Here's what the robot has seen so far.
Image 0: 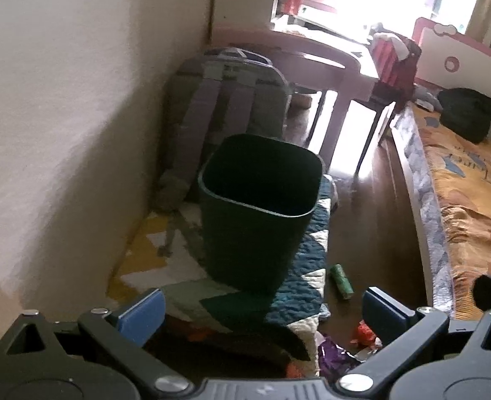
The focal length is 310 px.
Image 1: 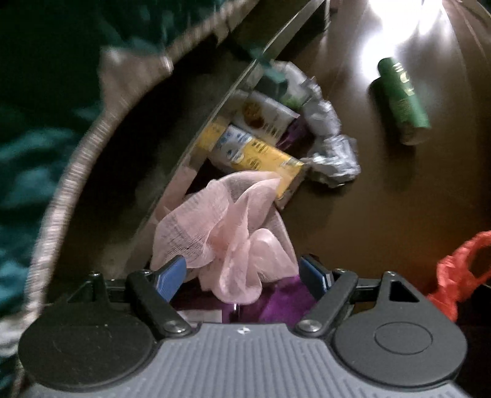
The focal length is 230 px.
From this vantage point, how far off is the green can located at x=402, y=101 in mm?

Maybe 223 mm.

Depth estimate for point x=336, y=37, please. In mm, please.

Roughly 297 mm.

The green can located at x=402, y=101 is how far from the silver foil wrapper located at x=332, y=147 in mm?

They're about 139 mm apart.

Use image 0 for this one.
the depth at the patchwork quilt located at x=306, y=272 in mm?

Close to 762 mm.

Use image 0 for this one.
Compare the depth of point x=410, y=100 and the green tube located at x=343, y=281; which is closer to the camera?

Looks like the green tube located at x=343, y=281.

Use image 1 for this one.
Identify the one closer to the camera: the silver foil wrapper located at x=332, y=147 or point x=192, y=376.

Point x=192, y=376 is the nearer one.

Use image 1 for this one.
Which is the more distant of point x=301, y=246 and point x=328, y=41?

That would be point x=328, y=41.

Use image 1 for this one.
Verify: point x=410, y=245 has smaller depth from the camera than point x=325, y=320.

No.

